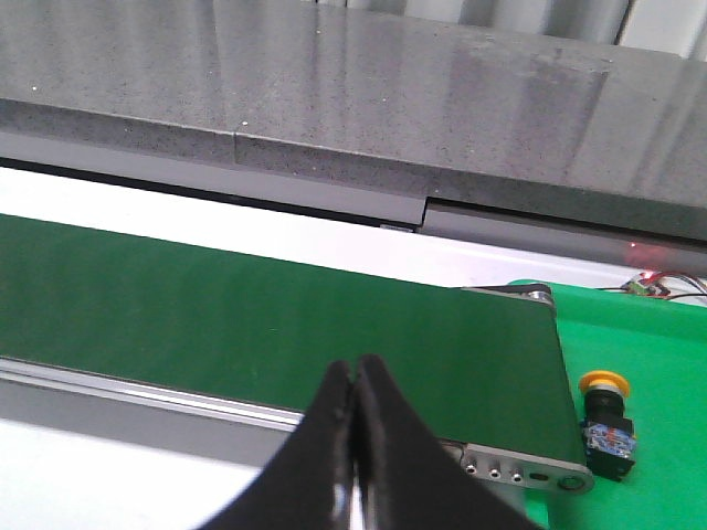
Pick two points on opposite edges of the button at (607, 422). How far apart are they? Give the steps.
Real size ≈ 8.2 cm
Edge pixels: (602, 370), (613, 480)
Apparent size = √((613 − 602)² + (480 − 370)²) = 111 px
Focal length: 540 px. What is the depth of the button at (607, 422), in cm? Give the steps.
Depth = focal length × real size / apparent size = 540 × 8.2 / 111 = 39.9 cm
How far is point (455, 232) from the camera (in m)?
0.641
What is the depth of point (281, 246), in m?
0.597
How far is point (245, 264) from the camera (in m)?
0.457
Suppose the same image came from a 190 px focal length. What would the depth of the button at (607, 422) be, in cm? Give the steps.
Depth = focal length × real size / apparent size = 190 × 8.2 / 111 = 14.0 cm
